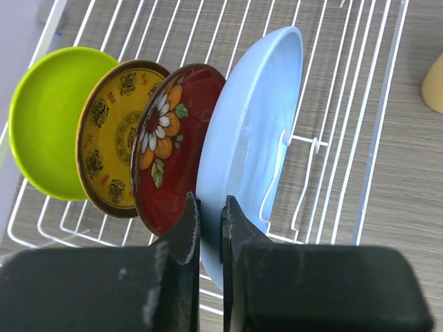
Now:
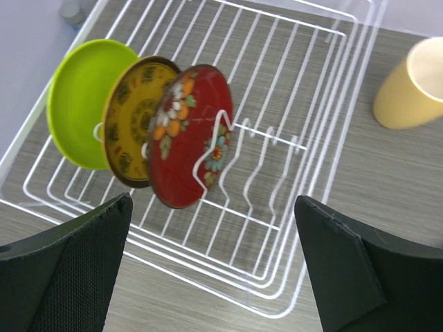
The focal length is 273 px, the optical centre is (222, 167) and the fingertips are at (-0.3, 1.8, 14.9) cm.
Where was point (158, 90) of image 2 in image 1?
[144, 98]
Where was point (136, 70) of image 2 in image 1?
[110, 83]
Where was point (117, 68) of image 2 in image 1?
[93, 78]
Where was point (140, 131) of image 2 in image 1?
[129, 151]
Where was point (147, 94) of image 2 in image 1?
[130, 106]
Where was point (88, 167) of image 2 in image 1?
[77, 199]
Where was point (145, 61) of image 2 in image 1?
[121, 68]
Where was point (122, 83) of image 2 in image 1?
[95, 101]
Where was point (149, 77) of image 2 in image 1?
[130, 86]
